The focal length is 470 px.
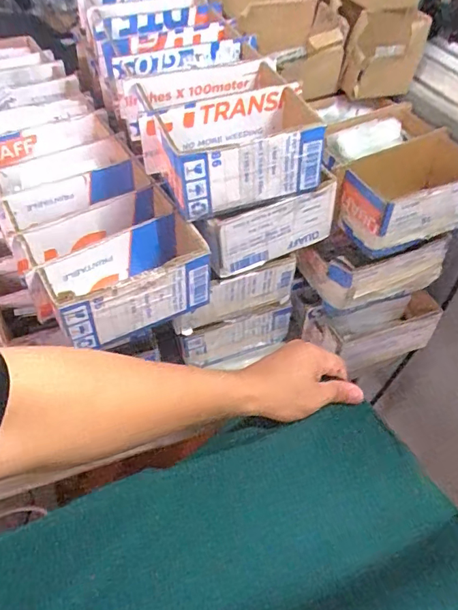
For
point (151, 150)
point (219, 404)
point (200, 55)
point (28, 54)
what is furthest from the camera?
point (28, 54)

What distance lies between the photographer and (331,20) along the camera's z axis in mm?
650

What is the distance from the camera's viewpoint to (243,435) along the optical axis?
1.500 feet

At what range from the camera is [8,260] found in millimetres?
544

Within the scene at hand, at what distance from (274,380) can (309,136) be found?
0.239m

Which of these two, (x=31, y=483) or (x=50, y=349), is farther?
(x=31, y=483)

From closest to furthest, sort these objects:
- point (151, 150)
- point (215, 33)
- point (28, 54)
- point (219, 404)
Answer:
point (219, 404) < point (151, 150) < point (215, 33) < point (28, 54)

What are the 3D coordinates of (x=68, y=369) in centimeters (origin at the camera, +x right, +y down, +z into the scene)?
(-11.4, 4.6, 33.6)

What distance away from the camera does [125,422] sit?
365 mm

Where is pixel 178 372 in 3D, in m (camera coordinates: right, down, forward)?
(-0.043, 0.058, 0.404)

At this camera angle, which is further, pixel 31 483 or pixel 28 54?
pixel 28 54

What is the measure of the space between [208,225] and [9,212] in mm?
208

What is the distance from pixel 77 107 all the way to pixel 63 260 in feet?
0.935

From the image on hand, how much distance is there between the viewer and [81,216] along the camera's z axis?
0.495 meters

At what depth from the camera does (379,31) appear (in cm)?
62.1

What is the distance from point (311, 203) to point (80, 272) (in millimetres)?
259

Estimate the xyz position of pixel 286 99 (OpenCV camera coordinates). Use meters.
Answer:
(0.065, -0.231, 0.532)

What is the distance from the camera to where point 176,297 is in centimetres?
47.3

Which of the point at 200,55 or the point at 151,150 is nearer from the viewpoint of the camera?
the point at 151,150

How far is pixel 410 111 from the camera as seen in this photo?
645 millimetres

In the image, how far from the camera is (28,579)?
0.365 meters

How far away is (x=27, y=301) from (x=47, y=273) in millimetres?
106

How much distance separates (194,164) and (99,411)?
23.6 centimetres
